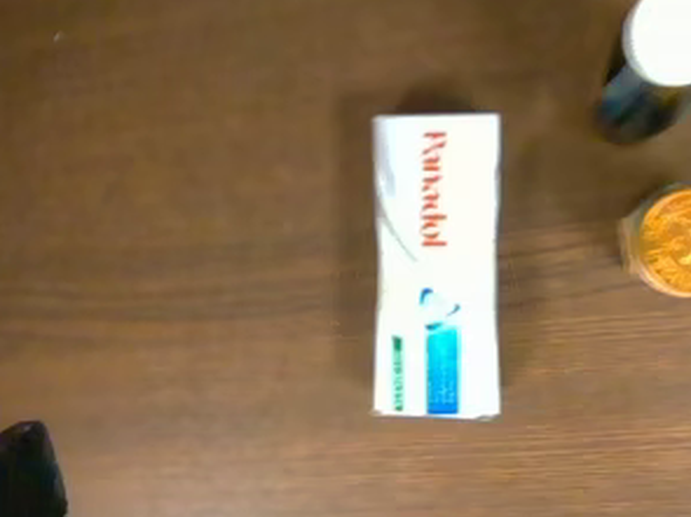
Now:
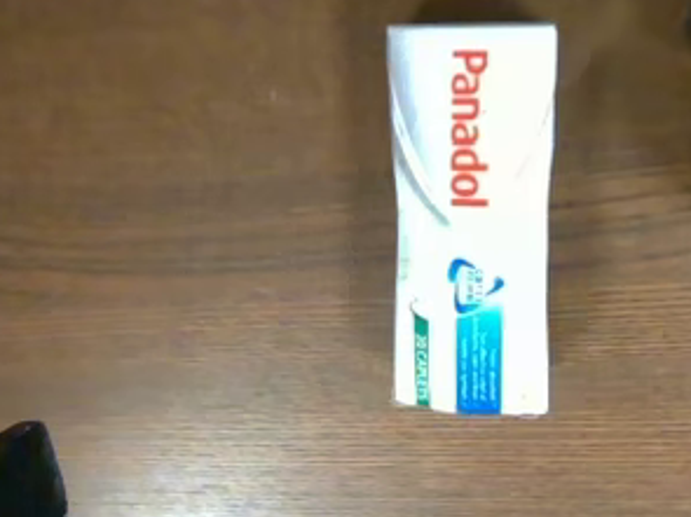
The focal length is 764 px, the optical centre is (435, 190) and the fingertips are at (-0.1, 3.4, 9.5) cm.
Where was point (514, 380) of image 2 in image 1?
[469, 386]
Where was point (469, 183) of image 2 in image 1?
[433, 229]
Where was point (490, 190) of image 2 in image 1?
[448, 234]
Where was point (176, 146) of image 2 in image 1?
[205, 213]
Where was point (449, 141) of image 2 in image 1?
[419, 198]
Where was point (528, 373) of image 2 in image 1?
[480, 380]
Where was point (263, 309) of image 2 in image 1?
[266, 347]
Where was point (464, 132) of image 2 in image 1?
[430, 191]
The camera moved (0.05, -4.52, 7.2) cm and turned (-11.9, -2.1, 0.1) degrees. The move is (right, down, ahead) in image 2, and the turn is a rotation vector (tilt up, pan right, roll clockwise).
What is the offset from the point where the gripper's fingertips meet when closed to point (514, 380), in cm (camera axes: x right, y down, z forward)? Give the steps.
Same point in image 1: (469, 386)
Lens distortion: small
Corrected for the turn = (469, 386) rotated by (11.9, 2.1, -0.1) degrees = (496, 223)
Shift in y = 223 - 380 = -157 px
Pixels from centre = 223 - 190 = 33 px
Depth = (focal length * move down - pixels from centre * move ahead) / shift = (764 * (-4.52) - 33 * 7.2) / (-157) = (-3453.28 - 237.6) / (-157) = -3690.88 / (-157) = 23.5 cm
Right of the camera = (x - centre x) * depth / focal length = (514 - 435) * 23.5 / 764 = 2.4 cm
Down from the camera = (y - centre y) * depth / focal length = (380 - 190) * 23.5 / 764 = 5.8 cm
Offset = (right, down, depth) - fingertips = (2.4, 5.8, 23.5) - (-0.1, 3.4, 9.5) = (2.5, 2.4, 14.0) cm
Between the fingers? no
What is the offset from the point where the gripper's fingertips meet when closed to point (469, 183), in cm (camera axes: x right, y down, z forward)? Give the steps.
Same point in image 1: (433, 229)
Lens distortion: small
Corrected for the turn = (433, 229) rotated by (11.9, 2.1, -0.1) degrees = (461, 69)
Shift in y = 69 - 183 = -114 px
Pixels from centre = 69 - 190 = -121 px
Depth = (focal length * move down - pixels from centre * move ahead) / shift = (764 * (-4.52) - (-121) * 7.2) / (-114) = (-3453.28 - (-871.2)) / (-114) = -2582.08 / (-114) = 22.6 cm
Right of the camera = (x - centre x) * depth / focal length = (469 - 435) * 22.6 / 764 = 1.0 cm
Down from the camera = (y - centre y) * depth / focal length = (183 - 190) * 22.6 / 764 = -0.2 cm
Offset = (right, down, depth) - fingertips = (1.0, -0.2, 22.6) - (-0.1, 3.4, 9.5) = (1.1, -3.6, 13.1) cm
Between the fingers? no
